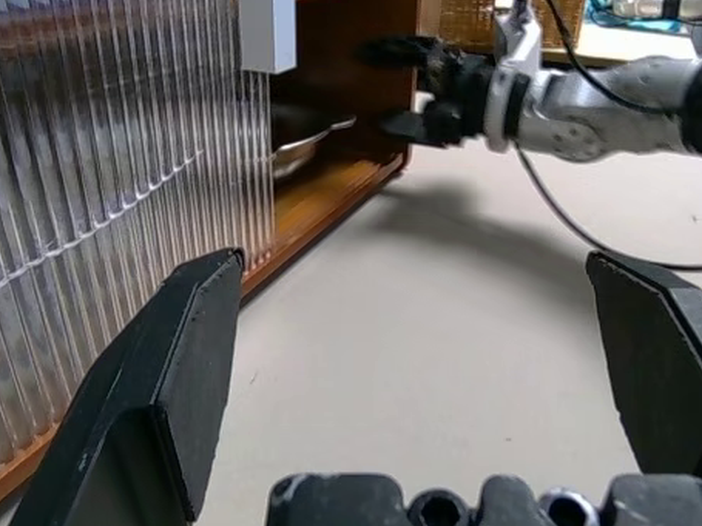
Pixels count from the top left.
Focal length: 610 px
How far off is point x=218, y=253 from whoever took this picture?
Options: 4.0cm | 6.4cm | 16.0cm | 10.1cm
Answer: 10.1cm
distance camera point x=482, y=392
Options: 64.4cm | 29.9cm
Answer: 29.9cm
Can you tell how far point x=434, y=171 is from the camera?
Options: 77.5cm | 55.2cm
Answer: 55.2cm
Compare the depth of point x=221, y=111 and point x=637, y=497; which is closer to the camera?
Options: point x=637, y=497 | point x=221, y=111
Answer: point x=637, y=497
